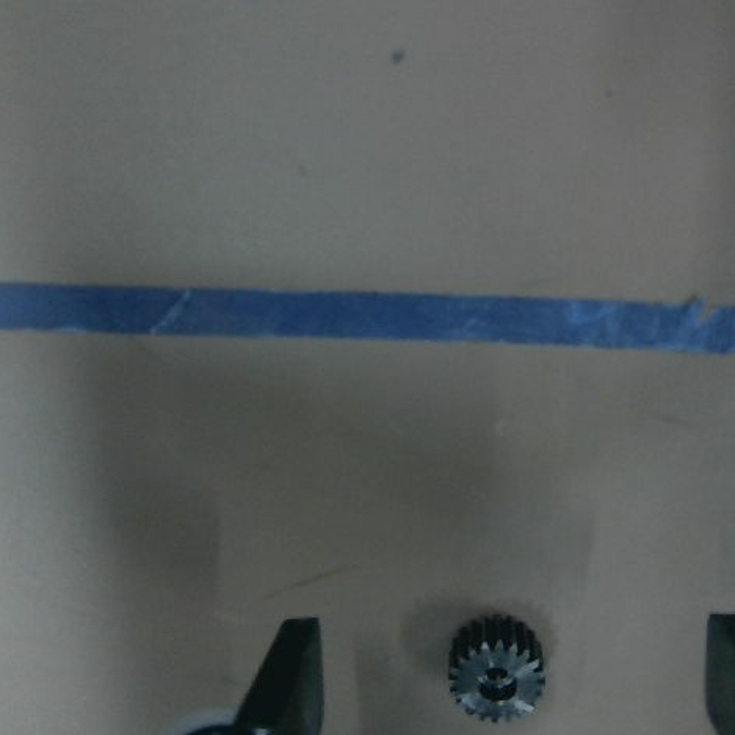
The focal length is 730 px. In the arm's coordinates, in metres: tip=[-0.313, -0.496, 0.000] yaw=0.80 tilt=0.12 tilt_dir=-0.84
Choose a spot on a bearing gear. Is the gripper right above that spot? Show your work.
Bearing gear: pixel (497, 673)
Going straight down, the gripper lands at: (508, 618)
Offset right in the image ≈ -0.004 m
Offset up in the image ≈ -0.012 m
Image right, in the arm's axes = (cos(yaw), sin(yaw)) = (cos(0.80), sin(0.80)) = (0.697, 0.717)
Image up, in the arm's axes = (-sin(yaw), cos(yaw)) = (-0.717, 0.697)
Move = offset right × image right + offset up × image up = -0.004 × (0.697, 0.717) + (-0.012) × (-0.717, 0.697) = (0.006, -0.011) m
Target = tip + move = (-0.313, -0.496) + (0.006, -0.011) = (-0.307, -0.507) m
Distance to move = √(0.006² + (-0.011)²) = 0.013 m
Lined up (within 0.02 m)? 0.013 < 0.02, so yes
